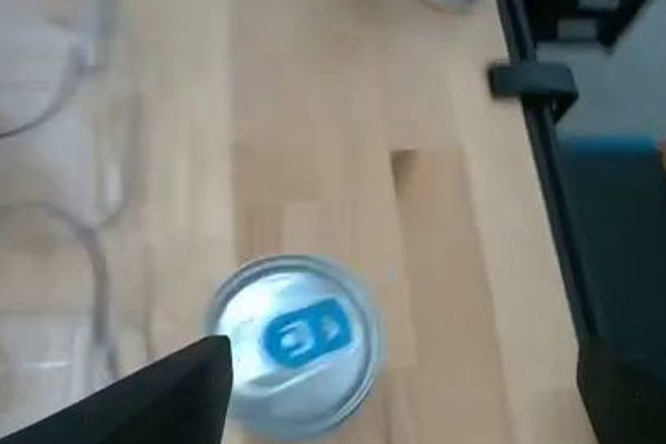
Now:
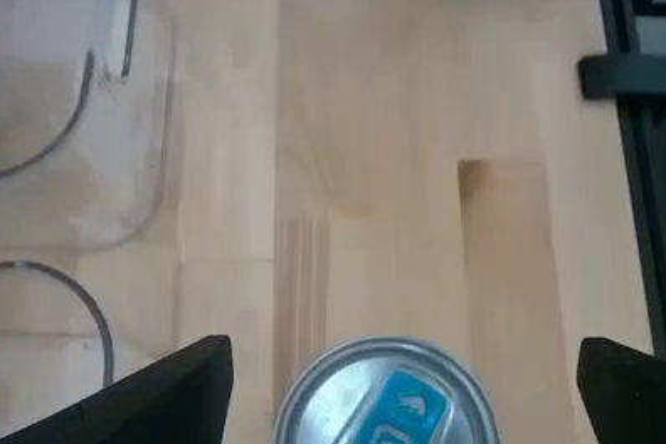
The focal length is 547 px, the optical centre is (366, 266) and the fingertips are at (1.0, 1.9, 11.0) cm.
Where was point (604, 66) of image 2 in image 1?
[508, 72]
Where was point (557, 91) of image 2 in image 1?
[470, 93]
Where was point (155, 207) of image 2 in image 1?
[127, 198]
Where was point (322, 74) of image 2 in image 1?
[268, 84]
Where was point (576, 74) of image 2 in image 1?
[485, 80]
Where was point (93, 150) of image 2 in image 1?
[67, 155]
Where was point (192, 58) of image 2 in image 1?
[153, 73]
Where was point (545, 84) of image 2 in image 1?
[460, 88]
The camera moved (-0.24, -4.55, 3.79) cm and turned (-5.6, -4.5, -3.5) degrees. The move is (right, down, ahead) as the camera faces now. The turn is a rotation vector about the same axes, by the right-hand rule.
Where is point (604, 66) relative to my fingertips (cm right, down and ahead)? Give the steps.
Match in image 1: (508, 72)
Lens distortion: small
Without the rotation = (508, 72) rotated by (5.6, 4.5, 3.5) degrees = (576, 15)
Disparity in y = 15 - 66 = -51 px
Pixels from centre = 15 - 266 = -251 px
Depth = (focal length * move down - pixels from centre * move ahead) / disparity = (547 * (-4.55) - (-251) * 3.79) / (-51) = (-2488.85 - (-951.29)) / (-51) = -1537.56 / (-51) = 30.1 cm
Right of the camera ~ 13.3 cm
Down from the camera ~ -11.2 cm
Offset = (right, down, depth) - fingertips = (13.3, -11.2, 30.1) - (1.0, 1.9, 11.0) = (12.3, -13.1, 19.1) cm
Is that point where the fingertips would close? no
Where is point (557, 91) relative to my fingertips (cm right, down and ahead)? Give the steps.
Match in image 1: (470, 93)
Lens distortion: small
Without the rotation = (470, 93) rotated by (5.6, 4.5, 3.5) degrees = (533, 37)
Disparity in y = 37 - 91 = -54 px
Pixels from centre = 37 - 266 = -229 px
Depth = (focal length * move down - pixels from centre * move ahead) / disparity = (547 * (-4.55) - (-229) * 3.79) / (-54) = (-2488.85 - (-867.91)) / (-54) = -1620.94 / (-54) = 30.0 cm
Right of the camera ~ 10.6 cm
Down from the camera ~ -9.7 cm
Offset = (right, down, depth) - fingertips = (10.6, -9.7, 30.0) - (1.0, 1.9, 11.0) = (9.6, -11.6, 19.0) cm
Is that point where the fingertips would close? no
